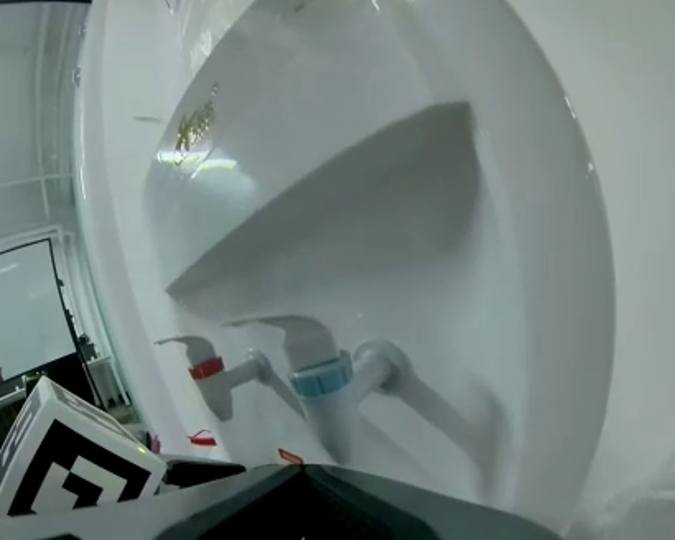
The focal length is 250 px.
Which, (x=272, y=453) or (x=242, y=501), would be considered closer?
(x=242, y=501)

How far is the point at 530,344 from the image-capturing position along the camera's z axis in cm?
7.6

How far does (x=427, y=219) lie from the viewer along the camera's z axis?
0.10 metres

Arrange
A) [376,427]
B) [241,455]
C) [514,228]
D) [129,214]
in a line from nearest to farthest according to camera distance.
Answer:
1. [514,228]
2. [376,427]
3. [241,455]
4. [129,214]

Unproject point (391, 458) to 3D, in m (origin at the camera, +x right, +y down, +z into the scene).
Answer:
(0.035, 0.110, 0.120)

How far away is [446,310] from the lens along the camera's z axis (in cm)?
9.7

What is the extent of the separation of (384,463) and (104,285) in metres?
0.71

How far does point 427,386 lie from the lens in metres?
0.10

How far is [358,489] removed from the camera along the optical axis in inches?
2.40

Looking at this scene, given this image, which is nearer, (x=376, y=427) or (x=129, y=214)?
(x=376, y=427)

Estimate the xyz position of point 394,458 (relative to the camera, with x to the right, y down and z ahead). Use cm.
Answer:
(3.7, 10.9, 11.9)

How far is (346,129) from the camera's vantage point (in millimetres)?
85

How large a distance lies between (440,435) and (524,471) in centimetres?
4.4

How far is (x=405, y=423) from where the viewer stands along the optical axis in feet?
0.38

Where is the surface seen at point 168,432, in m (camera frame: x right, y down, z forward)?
(-0.455, 0.415, 0.480)

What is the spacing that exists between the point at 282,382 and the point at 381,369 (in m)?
0.09

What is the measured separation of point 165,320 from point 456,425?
68.8cm

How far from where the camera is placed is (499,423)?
8.4 centimetres

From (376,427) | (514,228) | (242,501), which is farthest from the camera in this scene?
(376,427)

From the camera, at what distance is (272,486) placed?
0.206 feet

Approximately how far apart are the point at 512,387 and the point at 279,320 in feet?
0.42

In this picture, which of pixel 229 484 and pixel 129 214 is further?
pixel 129 214

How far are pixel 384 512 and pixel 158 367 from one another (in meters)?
0.69
